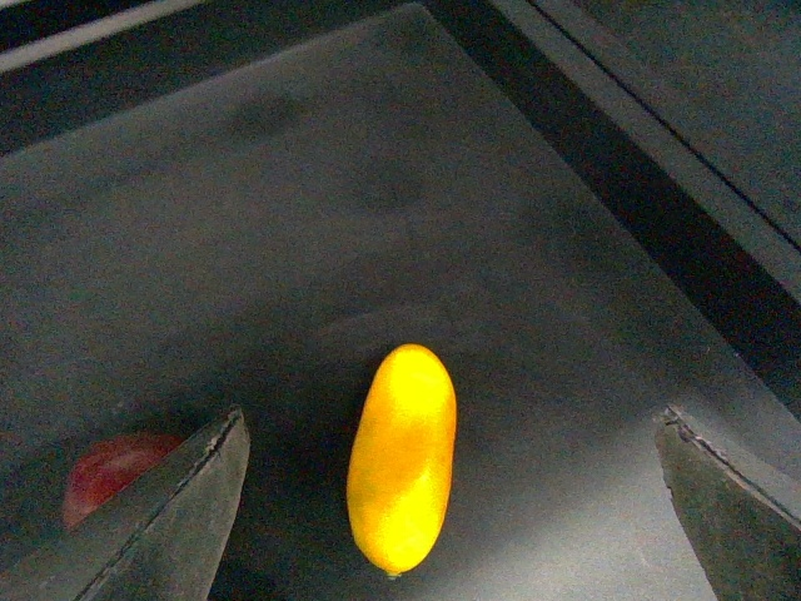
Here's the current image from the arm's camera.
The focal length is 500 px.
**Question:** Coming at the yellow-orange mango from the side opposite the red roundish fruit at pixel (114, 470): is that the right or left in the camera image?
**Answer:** right

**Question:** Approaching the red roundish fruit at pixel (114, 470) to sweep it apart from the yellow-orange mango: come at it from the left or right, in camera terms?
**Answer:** right

